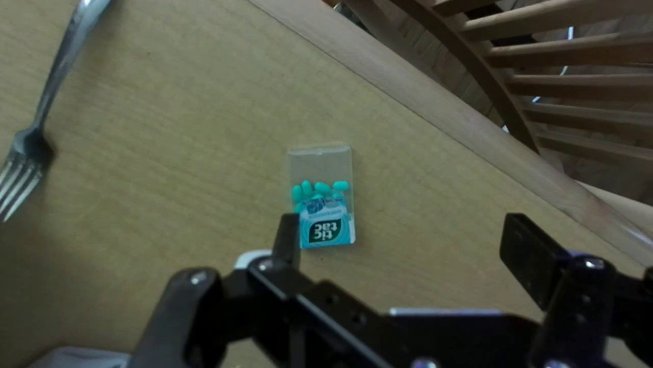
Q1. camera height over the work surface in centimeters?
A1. 25.5 centimetres

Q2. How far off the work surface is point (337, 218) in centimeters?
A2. 1.8 centimetres

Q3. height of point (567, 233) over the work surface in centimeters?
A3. 0.0 centimetres

